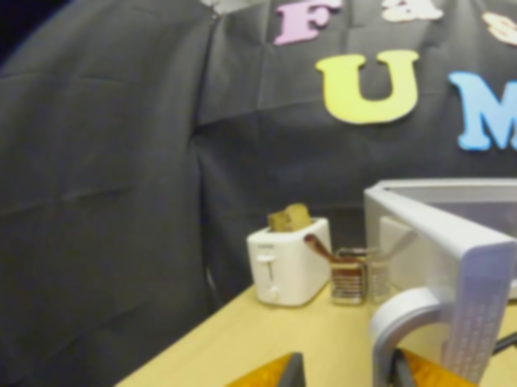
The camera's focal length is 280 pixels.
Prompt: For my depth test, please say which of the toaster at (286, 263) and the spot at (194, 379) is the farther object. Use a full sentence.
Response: When the toaster at (286, 263) and the spot at (194, 379) are compared by camera distance, the farther is the toaster at (286, 263).

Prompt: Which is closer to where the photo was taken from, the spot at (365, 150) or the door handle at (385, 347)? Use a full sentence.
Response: From the camera's viewpoint, the closer of the spot at (365, 150) and the door handle at (385, 347) is the door handle at (385, 347).

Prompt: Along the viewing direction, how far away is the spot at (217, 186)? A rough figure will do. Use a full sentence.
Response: Measured from the camera, the spot at (217, 186) is 96 centimetres away.

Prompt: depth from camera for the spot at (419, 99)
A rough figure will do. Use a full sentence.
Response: The spot at (419, 99) lies at roughly 72 centimetres from the camera.

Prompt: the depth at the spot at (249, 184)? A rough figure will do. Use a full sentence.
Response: Seen from the camera, the spot at (249, 184) lies at a depth of 92 centimetres.

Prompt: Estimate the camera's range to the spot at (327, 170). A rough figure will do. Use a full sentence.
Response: From the lens, the spot at (327, 170) is about 81 centimetres away.

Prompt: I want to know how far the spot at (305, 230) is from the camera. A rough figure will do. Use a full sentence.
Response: Seen from the camera, the spot at (305, 230) lies at a depth of 56 centimetres.

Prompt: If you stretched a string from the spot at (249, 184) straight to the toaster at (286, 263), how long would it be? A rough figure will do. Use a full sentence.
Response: In the real scene, the spot at (249, 184) and the toaster at (286, 263) are separated by 46 centimetres, point to point.

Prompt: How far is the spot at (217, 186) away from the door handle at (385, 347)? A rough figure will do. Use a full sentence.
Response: Going straight from the spot at (217, 186) to the door handle at (385, 347) covers 89 centimetres.

